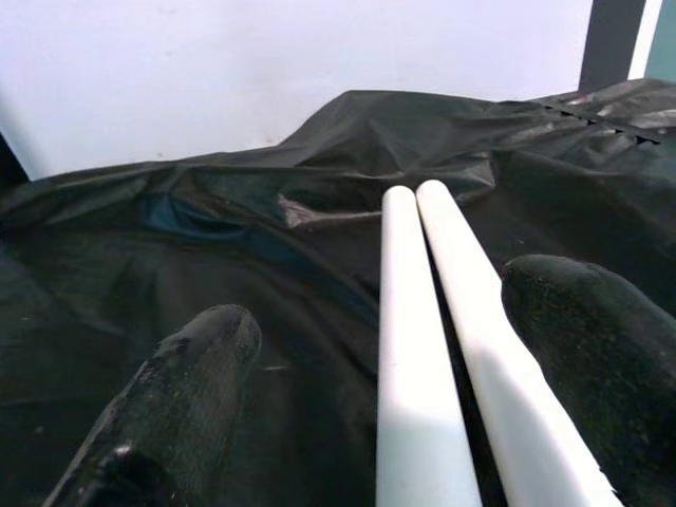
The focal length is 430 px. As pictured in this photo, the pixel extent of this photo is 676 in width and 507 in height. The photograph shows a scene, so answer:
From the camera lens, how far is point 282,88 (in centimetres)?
51.1

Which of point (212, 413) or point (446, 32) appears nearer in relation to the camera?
point (212, 413)

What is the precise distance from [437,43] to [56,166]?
1.591 ft

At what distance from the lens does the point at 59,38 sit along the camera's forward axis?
0.47 meters

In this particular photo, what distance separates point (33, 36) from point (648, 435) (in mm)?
608

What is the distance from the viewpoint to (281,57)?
1.631 ft

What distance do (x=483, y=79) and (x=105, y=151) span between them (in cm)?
47.2

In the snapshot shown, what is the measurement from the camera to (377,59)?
0.50 metres

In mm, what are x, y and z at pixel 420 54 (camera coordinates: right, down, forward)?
(97, -229, 506)

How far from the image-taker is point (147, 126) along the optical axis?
1.688 feet

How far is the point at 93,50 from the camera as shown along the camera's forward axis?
0.47 metres

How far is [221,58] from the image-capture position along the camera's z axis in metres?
0.49

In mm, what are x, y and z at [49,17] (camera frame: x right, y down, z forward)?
(-311, -247, 458)

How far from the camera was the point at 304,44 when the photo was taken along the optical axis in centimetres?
49.3

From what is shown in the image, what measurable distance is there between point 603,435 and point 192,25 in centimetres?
53.4

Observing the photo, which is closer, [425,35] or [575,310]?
[575,310]

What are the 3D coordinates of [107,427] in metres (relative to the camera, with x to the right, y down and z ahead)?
(-0.033, 0.026, 0.061)

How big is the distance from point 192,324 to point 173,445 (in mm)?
28

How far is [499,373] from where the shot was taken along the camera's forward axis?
12.0 centimetres

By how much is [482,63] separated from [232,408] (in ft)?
1.78

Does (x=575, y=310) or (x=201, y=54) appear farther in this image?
(x=201, y=54)
